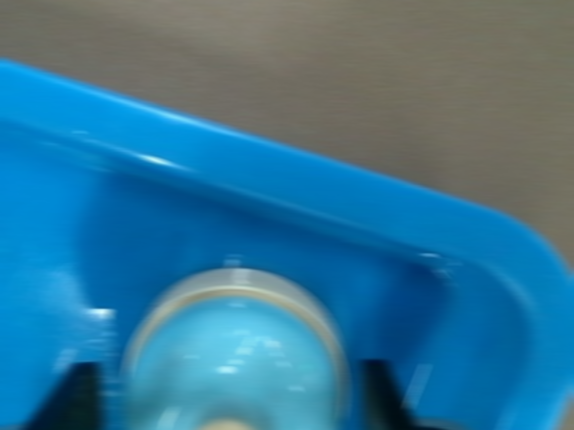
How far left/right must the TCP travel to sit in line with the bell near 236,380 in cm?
right by 0.4 cm
